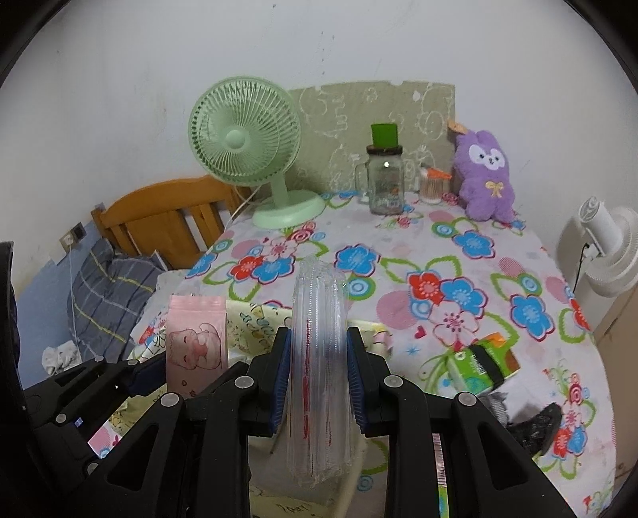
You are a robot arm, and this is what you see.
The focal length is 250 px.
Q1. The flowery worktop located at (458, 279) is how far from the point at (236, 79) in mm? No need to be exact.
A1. Straight line: 469mm.

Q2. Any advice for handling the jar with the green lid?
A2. It looks like glass, so grip the body gently, keep it upright and don't lift it by the lid.

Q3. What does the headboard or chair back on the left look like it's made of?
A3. It looks like varnished wood.

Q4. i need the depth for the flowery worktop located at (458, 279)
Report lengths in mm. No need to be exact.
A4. Roughly 316mm from the viewpoint.

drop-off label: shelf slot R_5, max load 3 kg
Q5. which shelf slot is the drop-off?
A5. Slot R_5

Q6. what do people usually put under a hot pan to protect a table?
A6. A trivet or heat mat

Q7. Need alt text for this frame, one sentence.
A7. A robot gripper holds a clear plastic packet over a table with a floral cover, with a green fan and a purple plush toy at the back.

